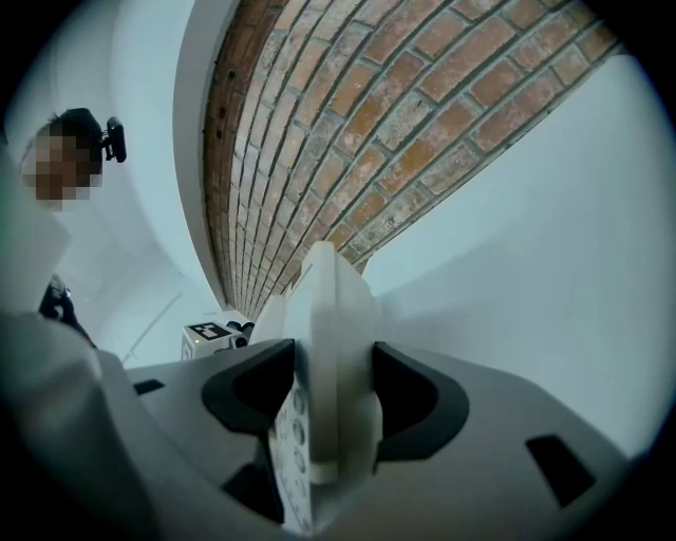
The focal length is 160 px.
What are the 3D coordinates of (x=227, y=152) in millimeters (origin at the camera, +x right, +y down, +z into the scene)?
(-361, -375, 400)

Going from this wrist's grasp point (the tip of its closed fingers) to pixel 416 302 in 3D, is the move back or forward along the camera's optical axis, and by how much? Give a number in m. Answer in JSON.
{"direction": "forward", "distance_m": 0.107}

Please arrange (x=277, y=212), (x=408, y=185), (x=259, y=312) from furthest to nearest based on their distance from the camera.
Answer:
(x=259, y=312), (x=277, y=212), (x=408, y=185)

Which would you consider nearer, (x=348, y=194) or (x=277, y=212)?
(x=348, y=194)

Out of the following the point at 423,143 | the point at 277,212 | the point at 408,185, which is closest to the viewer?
the point at 423,143

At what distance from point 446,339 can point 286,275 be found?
677 mm

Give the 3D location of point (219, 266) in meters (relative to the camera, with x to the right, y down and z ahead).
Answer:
(-0.982, 0.005, 1.160)

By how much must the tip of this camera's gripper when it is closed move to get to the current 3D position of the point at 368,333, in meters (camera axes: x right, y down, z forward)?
(0.024, -0.015, -0.021)

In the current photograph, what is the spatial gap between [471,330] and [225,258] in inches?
48.50

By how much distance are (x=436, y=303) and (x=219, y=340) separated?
297 mm

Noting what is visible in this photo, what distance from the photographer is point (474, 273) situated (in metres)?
0.153

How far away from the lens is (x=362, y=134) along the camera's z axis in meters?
0.256

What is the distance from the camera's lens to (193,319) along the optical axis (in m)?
1.816

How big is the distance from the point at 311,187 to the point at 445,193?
30.8cm

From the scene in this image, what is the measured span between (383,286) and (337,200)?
0.766ft

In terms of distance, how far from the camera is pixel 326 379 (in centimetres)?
6.7

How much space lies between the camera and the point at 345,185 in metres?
0.342

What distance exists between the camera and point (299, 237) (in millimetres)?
521

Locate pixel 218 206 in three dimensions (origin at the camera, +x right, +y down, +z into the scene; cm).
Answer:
(-55.0, -27.6, 61.6)

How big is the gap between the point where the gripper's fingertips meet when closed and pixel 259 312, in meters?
1.618

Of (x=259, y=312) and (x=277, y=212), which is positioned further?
(x=259, y=312)

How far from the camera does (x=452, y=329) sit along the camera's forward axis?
0.478 ft

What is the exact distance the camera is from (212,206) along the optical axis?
634 mm

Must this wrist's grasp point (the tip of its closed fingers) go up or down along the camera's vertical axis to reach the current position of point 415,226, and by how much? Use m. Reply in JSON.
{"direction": "up", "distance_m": 0.138}

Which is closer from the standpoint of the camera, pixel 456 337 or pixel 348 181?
pixel 456 337

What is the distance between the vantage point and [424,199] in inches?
11.34

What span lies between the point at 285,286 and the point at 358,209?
1.956ft
